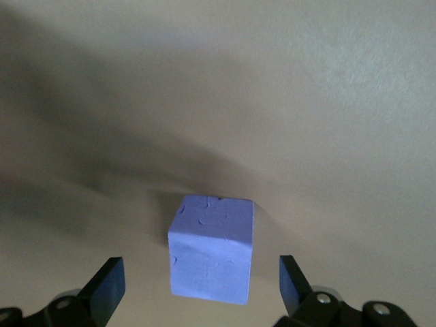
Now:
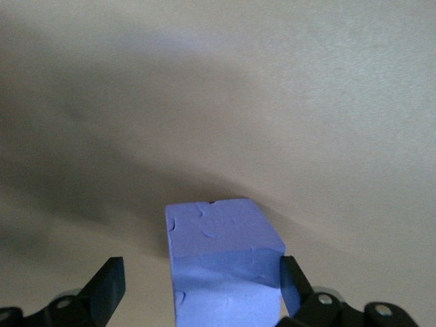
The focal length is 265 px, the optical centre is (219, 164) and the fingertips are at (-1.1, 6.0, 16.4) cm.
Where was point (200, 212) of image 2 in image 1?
[207, 204]
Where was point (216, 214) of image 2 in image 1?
[217, 209]
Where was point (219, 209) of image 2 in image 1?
[222, 205]
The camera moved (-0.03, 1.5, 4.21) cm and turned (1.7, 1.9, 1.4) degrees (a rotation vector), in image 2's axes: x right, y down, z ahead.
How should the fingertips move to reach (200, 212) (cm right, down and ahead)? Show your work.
Match in image 1: (207, 204)
Lens distortion: too large to triangulate
Depth by eye ≈ 17.1 cm
Right of the camera = (x - centre x) * depth / focal length = (200 - 219) * 17.1 / 265 = -1.2 cm
Down from the camera = (y - centre y) * depth / focal length = (212 - 164) * 17.1 / 265 = 3.1 cm
Offset = (right, down, depth) - fingertips = (-1.2, 3.1, 17.1) - (-1.1, 6.0, 16.4) = (-0.1, -2.9, 0.7) cm
Between the fingers? no
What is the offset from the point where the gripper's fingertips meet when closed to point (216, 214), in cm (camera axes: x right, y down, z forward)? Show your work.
Match in image 1: (217, 209)
Lens distortion: small
Without the rotation = (217, 209) rotated by (-1.7, -1.9, -1.4) degrees = (209, 217)
Disparity in x = 209 - 216 = -7 px, too small to triangulate
Depth by eye ≈ 16.8 cm
Right of the camera = (x - centre x) * depth / focal length = (216 - 219) * 16.8 / 265 = -0.2 cm
Down from the camera = (y - centre y) * depth / focal length = (214 - 164) * 16.8 / 265 = 3.2 cm
Offset = (right, down, depth) - fingertips = (-0.2, 3.2, 16.8) - (-1.1, 6.0, 16.4) = (0.9, -2.8, 0.4) cm
Between the fingers? no
